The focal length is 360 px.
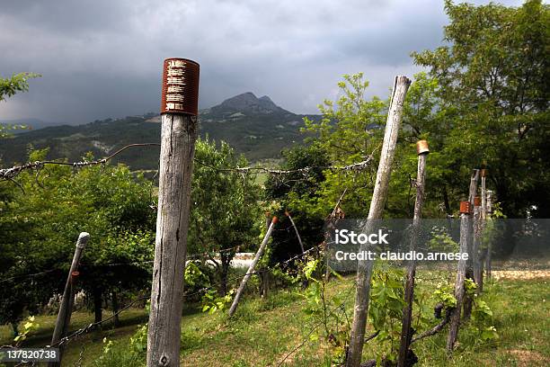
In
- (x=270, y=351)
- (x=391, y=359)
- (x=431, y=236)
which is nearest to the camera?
(x=391, y=359)

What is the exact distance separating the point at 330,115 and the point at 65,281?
1590 centimetres

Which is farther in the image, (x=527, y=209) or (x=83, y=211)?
(x=527, y=209)

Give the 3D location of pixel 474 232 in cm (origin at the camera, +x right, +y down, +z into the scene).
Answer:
(419, 103, 749)

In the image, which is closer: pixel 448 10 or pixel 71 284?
pixel 71 284

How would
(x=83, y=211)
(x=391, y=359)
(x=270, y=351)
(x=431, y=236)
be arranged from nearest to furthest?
(x=391, y=359) → (x=270, y=351) → (x=431, y=236) → (x=83, y=211)

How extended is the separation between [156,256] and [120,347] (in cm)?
1035

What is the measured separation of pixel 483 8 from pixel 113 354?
23185mm

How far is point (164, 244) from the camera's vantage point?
244cm

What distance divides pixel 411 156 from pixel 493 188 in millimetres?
7808

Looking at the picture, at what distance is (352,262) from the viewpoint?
11.9 m

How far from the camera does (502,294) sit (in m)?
12.0

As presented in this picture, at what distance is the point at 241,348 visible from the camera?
853 cm

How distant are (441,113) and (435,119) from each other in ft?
2.05

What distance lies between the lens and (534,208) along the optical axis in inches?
803

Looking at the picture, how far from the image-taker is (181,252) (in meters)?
2.49

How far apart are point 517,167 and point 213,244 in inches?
660

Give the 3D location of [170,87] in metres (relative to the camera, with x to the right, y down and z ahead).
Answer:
(-0.71, -0.65, 2.44)

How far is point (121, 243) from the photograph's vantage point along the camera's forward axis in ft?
54.2

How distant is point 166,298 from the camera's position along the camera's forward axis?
7.98 feet

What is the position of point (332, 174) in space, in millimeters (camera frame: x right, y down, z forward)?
(2355, -383, 14516)

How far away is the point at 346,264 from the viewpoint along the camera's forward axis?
41.0 ft

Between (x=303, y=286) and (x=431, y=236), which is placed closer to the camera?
(x=431, y=236)
